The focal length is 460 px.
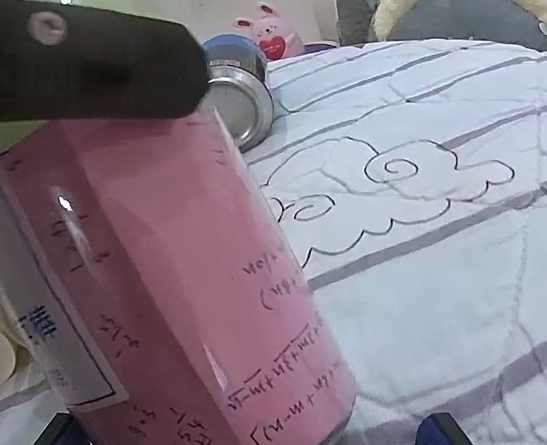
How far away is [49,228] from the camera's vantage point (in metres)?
0.07

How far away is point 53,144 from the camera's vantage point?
0.239ft

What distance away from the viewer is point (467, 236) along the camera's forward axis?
0.519 ft

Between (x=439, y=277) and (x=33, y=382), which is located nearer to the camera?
(x=439, y=277)

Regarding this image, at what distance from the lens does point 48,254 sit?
0.244 ft

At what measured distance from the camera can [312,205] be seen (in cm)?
21.2

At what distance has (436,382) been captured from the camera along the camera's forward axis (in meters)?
0.12

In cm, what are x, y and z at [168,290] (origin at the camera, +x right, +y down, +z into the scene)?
(-1.8, 1.2, 7.9)

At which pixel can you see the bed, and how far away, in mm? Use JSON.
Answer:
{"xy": [522, 307], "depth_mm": 124}

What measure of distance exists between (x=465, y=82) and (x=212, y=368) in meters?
0.26

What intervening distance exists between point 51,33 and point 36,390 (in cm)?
17.5

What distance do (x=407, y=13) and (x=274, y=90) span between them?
1.896 feet

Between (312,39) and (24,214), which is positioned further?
(312,39)

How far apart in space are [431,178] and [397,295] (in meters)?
0.07

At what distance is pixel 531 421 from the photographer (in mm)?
95

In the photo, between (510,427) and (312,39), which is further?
(312,39)

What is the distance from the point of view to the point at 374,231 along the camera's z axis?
0.590 ft

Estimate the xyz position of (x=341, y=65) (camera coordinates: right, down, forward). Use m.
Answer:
(0.058, -0.134, 0.373)
